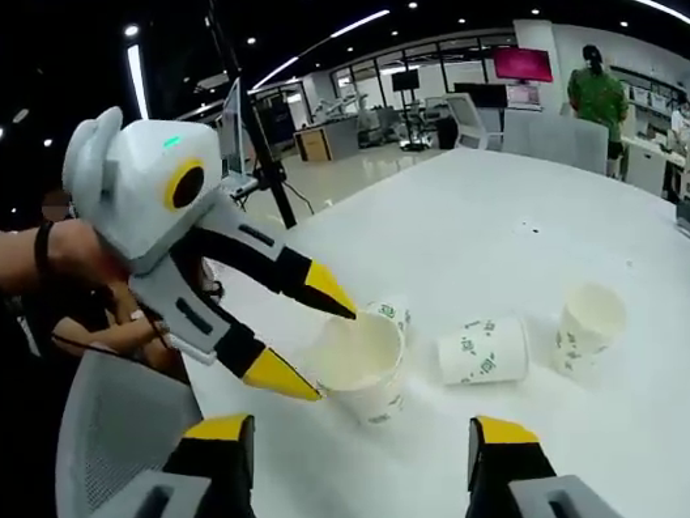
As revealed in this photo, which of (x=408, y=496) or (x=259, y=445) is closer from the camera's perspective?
(x=408, y=496)

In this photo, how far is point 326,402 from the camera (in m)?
0.267

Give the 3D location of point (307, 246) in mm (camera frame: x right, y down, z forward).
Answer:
(-80, -27, 584)

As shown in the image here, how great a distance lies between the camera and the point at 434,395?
9.47 inches

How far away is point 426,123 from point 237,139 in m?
4.687

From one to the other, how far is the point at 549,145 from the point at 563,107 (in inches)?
146.44

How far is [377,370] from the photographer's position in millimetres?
198

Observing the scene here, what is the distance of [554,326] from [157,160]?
395 mm

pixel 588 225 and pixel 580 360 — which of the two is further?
pixel 588 225

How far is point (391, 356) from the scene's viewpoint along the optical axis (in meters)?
0.197

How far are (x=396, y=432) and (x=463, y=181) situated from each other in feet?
2.257

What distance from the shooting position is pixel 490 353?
206 millimetres

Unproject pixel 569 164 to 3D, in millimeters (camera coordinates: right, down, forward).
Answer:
(808, -377, 716)

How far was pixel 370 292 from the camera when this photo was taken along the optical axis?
405 millimetres

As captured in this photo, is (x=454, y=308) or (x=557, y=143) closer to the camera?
(x=454, y=308)

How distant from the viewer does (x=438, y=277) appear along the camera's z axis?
15.41 inches

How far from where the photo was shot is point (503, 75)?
1.861 m

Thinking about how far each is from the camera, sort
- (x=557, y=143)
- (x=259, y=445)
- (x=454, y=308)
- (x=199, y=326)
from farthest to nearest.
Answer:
(x=557, y=143)
(x=454, y=308)
(x=259, y=445)
(x=199, y=326)

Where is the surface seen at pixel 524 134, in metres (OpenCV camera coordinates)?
(0.687, -0.512, 0.828)

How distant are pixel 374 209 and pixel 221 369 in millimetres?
487

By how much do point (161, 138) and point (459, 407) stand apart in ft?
1.009

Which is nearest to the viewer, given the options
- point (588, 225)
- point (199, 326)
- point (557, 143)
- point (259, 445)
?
point (199, 326)

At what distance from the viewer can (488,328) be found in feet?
0.721
